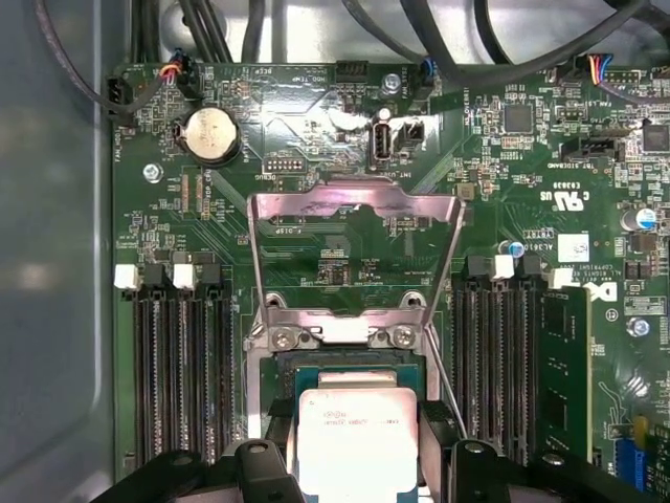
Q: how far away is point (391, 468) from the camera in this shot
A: Approximately 5.6 inches.
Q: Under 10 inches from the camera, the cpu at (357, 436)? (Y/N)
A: Y.
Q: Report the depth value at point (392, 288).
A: Approximately 6.6 inches.
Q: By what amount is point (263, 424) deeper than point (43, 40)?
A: Approximately 1.4 inches.
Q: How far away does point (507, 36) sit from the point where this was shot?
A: Approximately 7.3 inches.
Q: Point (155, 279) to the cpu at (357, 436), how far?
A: Approximately 3.6 inches.
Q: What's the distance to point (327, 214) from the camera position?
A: Approximately 6.7 inches.
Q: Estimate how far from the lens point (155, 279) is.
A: Approximately 5.9 inches.
